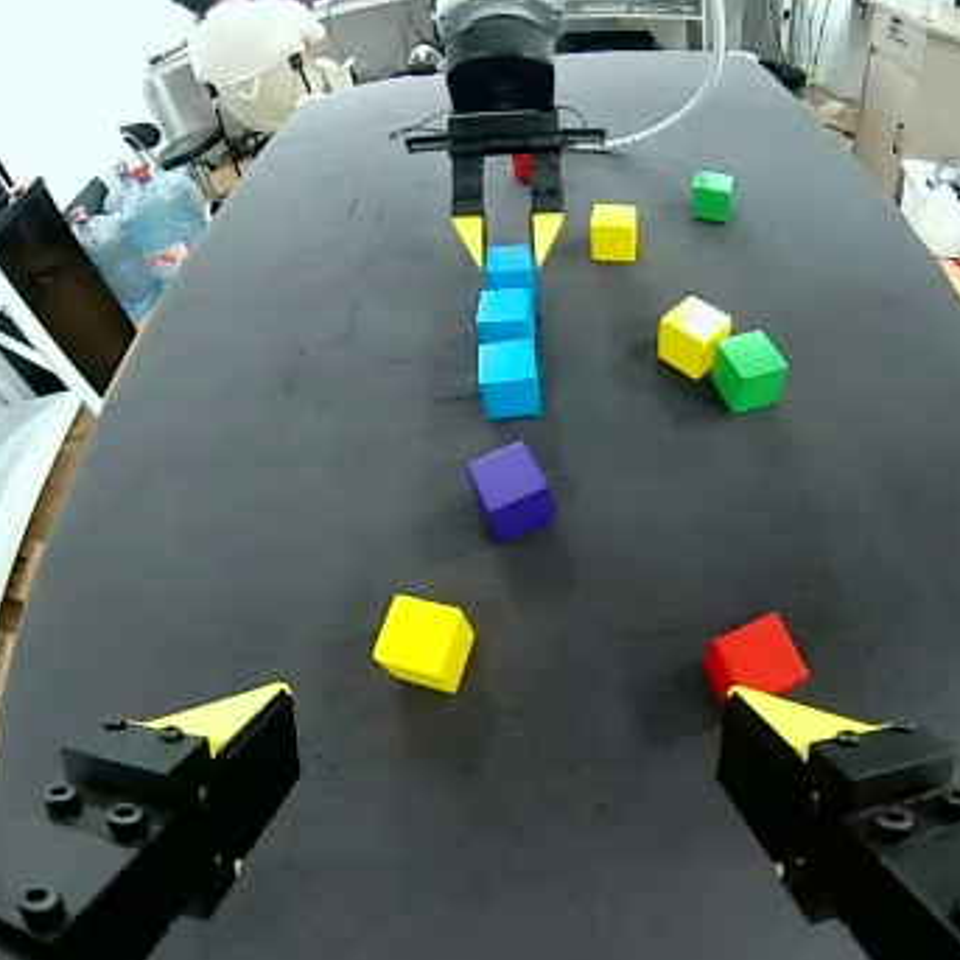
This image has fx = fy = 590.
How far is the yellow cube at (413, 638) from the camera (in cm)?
24.7
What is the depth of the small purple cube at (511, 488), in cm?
27.4
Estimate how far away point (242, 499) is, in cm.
32.0
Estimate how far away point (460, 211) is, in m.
0.362
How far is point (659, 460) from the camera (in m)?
0.298
